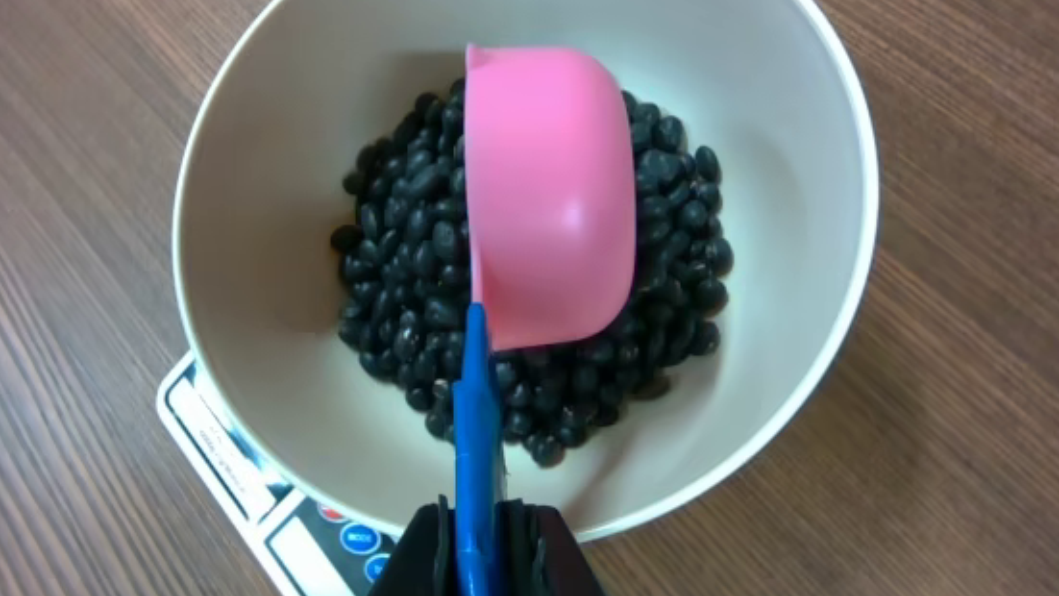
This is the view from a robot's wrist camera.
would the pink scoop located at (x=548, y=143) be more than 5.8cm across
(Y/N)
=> N
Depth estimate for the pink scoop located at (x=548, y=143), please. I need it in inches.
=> 5.0in
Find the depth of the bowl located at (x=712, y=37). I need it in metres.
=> 0.166m
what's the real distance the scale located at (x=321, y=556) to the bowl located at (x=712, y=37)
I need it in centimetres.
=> 20.7cm
